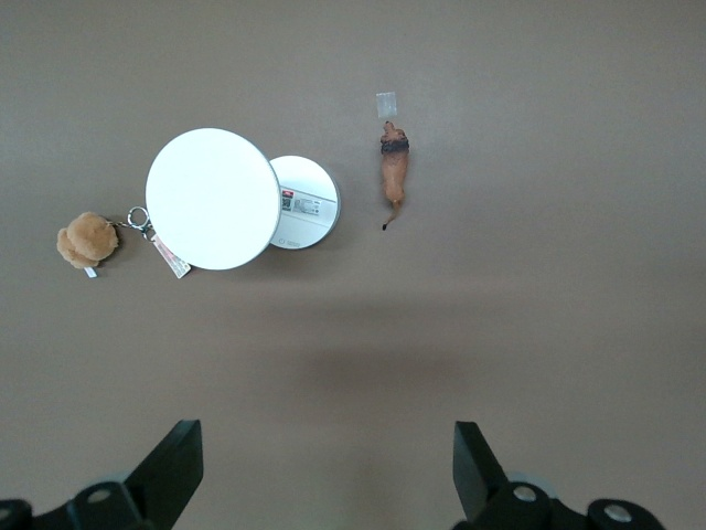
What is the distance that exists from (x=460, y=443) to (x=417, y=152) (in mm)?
467

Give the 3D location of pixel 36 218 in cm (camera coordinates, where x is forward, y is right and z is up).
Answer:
(60.5, -45.6, 7.4)

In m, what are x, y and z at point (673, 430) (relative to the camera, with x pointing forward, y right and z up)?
(0.589, 0.441, -0.223)

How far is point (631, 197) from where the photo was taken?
544mm

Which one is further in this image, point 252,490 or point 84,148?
point 252,490

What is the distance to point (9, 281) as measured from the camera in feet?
2.044

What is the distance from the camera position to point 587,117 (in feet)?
1.748

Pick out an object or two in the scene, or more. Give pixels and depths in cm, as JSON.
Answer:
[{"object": "fluffy brown plush", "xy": [87, 240], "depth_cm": 56.4}, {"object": "round disc", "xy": [238, 200], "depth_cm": 35.5}]

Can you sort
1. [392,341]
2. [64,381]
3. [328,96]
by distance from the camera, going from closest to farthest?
[328,96]
[392,341]
[64,381]

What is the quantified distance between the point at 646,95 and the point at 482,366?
1.314ft

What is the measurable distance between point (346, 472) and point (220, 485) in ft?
0.654

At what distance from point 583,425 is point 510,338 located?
0.166 m

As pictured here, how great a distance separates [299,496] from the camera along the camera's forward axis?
0.648 meters

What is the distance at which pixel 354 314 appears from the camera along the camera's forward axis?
1.952ft

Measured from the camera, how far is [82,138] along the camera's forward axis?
0.582 meters

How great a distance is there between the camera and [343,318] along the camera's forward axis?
0.597 m

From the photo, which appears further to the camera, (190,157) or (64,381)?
(64,381)

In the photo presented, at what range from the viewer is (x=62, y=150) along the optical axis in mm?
587
